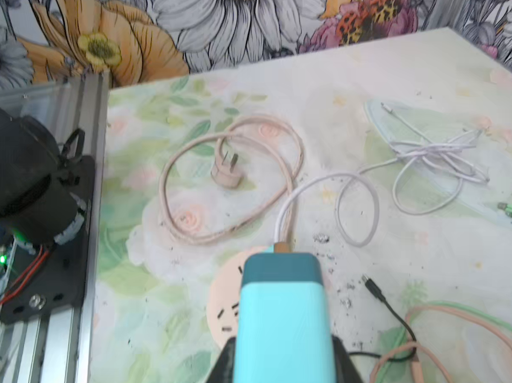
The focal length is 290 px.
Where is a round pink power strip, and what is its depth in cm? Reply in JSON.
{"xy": [225, 289], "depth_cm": 26.6}
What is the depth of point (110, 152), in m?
0.41
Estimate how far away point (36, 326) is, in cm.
27.5
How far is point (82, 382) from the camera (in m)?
0.25
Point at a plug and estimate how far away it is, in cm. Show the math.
Position in the image: (228, 176)
Endpoints: (222, 157), (232, 188)
Span in pixels = √((232 − 222)² + (188 − 157)²) = 33 px
Actual span ≈ 3.9 cm
Depth = focal length × actual span ÷ span in pixels = 290 × 3.9 ÷ 33 = 34.3 cm
